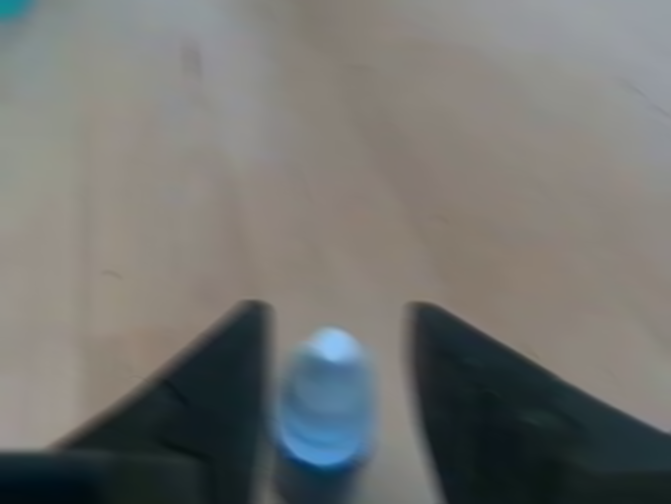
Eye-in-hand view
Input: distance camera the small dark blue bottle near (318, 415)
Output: approx. 9.8 centimetres
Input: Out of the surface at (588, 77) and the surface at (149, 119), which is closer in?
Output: the surface at (149, 119)
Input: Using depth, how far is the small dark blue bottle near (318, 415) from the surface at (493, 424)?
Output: approx. 3.2 centimetres
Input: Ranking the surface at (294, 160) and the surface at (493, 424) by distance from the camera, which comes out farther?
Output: the surface at (294, 160)
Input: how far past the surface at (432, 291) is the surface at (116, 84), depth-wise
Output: approx. 5.1 centimetres
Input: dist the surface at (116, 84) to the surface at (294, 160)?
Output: approx. 7.8 centimetres
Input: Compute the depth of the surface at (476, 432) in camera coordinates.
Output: approx. 8.0 centimetres
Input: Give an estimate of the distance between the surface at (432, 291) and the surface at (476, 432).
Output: approx. 8.7 centimetres
